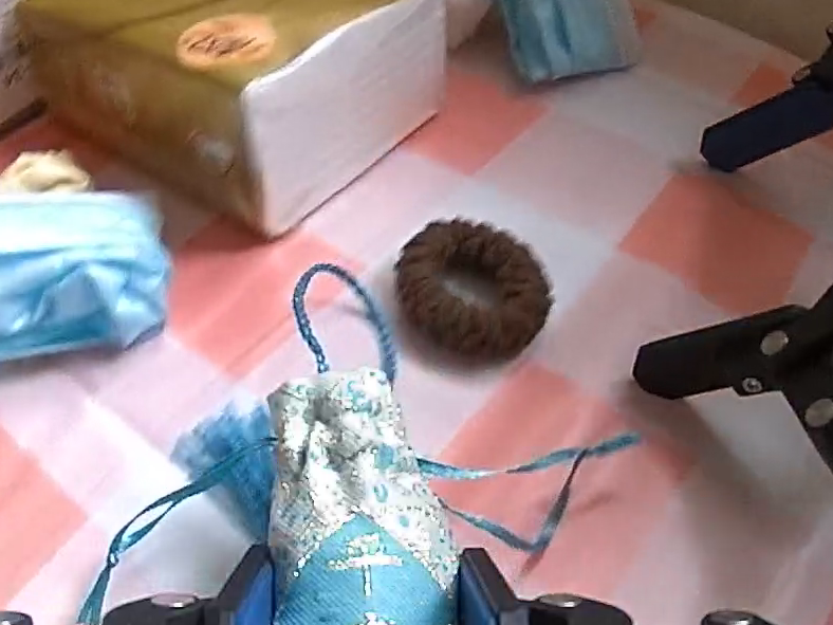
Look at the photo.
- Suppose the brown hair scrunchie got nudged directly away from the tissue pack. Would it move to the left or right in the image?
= right
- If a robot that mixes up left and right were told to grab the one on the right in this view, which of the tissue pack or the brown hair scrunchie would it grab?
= the tissue pack
